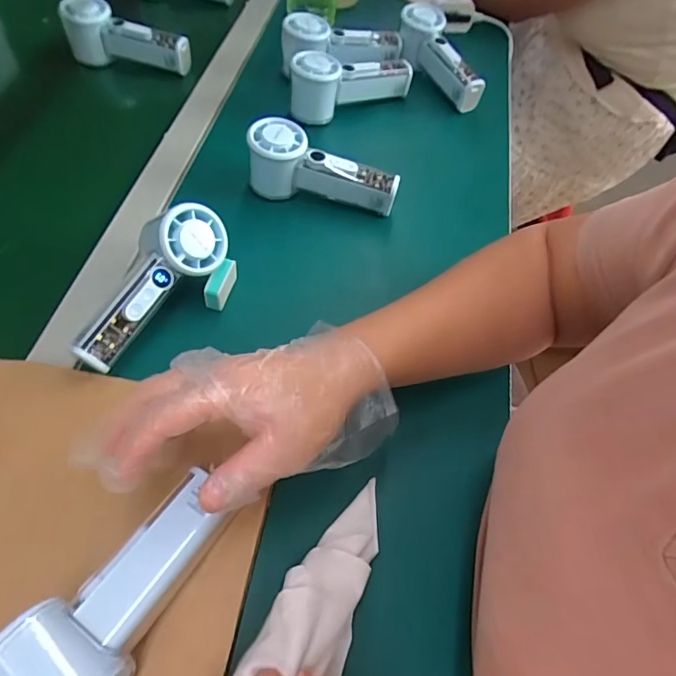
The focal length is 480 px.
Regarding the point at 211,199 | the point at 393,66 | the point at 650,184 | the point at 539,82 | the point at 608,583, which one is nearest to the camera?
the point at 608,583

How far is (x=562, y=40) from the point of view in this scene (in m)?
0.836

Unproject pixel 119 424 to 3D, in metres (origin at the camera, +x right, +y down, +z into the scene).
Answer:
(-0.126, 0.050, 0.279)

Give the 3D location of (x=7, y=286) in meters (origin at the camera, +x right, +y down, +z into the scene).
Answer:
(-0.693, -0.108, 1.017)

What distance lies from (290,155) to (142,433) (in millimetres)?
304

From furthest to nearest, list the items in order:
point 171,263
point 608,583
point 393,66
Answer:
point 393,66 → point 171,263 → point 608,583

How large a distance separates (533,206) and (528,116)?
181mm

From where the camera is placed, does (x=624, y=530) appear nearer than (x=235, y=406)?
Yes

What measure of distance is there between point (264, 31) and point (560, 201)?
2.031ft

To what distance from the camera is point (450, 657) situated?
310 mm

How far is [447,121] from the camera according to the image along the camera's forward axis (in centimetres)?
61.9

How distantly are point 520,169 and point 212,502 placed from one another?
84.8 cm

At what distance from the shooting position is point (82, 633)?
24.6 cm

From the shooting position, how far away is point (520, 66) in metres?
0.889

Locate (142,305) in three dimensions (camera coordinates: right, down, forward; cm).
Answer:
(-15.1, -2.5, 37.4)

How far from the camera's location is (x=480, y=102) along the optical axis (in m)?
0.616

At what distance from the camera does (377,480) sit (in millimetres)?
355

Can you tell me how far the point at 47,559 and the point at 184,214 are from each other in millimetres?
270

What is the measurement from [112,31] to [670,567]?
0.724 metres

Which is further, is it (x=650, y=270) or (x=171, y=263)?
(x=171, y=263)

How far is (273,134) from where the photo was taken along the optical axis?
462 mm

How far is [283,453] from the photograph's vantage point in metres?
0.262
